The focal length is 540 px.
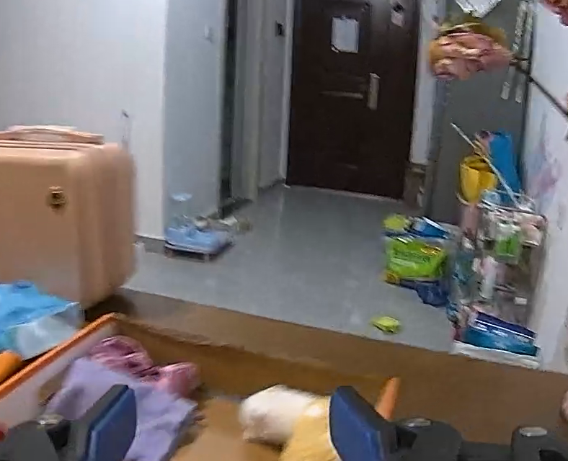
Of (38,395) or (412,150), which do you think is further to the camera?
(412,150)

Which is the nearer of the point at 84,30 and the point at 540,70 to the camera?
the point at 540,70

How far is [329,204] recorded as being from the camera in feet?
14.899

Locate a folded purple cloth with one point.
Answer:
(161, 426)

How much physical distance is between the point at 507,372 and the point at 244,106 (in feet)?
12.225

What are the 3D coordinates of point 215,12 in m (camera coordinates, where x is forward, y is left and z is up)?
(3.351, 0.427, 1.457)

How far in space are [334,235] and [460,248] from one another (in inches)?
47.97

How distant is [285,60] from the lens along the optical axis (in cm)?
479.6

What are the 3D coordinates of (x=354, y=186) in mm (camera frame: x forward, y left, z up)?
(4941, -651, 405)

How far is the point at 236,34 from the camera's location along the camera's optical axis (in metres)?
3.876

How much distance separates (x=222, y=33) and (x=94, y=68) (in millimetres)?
968

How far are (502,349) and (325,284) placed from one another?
1.295 meters

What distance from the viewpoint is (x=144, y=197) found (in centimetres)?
309.0

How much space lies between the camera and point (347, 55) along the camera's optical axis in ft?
15.287

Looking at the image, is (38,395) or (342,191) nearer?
(38,395)

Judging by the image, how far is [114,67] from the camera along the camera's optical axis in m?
2.912

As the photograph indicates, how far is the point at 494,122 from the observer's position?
282.9 centimetres

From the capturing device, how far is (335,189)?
5005 mm
